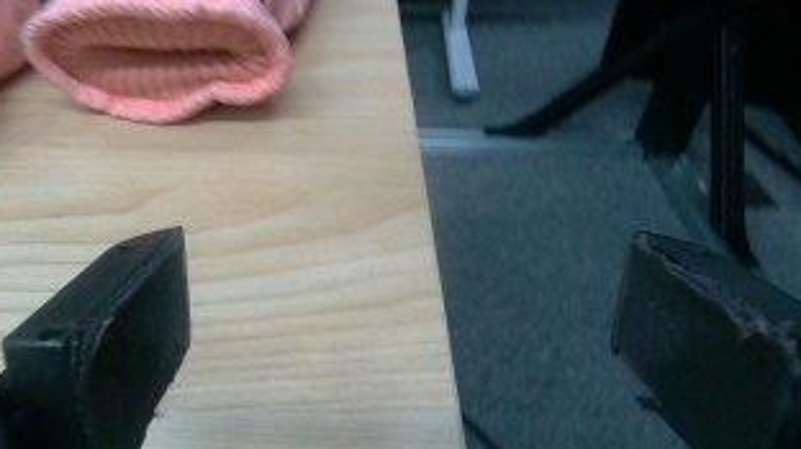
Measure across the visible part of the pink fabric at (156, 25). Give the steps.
Physical span ≈ 12.1 cm
Edge pixels: (26, 25), (296, 25)
Apparent span = 296 − 26 = 270 px
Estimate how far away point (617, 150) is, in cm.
126.7
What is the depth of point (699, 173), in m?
1.178
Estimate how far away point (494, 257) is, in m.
1.029
